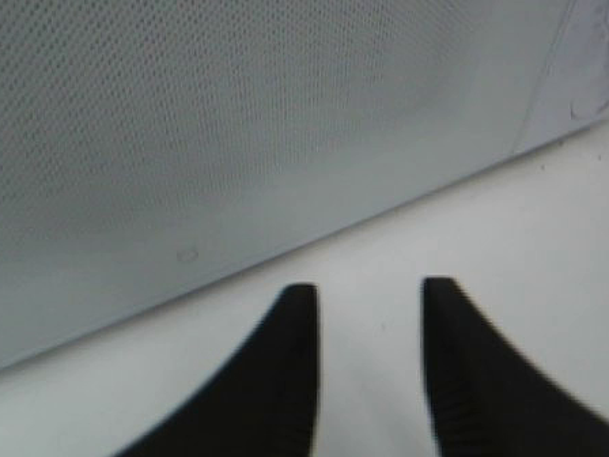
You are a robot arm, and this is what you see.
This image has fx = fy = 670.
<question>In gripper-forward terms, how far away is the white microwave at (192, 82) from the tips?
[A] 98 millimetres [B] 195 millimetres</question>
<answer>[A]</answer>
<question>left or right to line up w/ the white microwave?
[A] left [B] right</question>
<answer>[A]</answer>
<question>What's the image-vertical offset of the white microwave from the gripper's line in the wrist camera?
[A] 31 millimetres down [B] 31 millimetres up</question>
<answer>[B]</answer>
